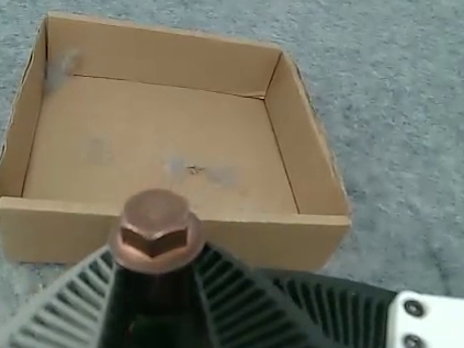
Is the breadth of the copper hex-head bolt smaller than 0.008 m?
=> no
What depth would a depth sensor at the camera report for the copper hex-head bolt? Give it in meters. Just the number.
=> 0.110
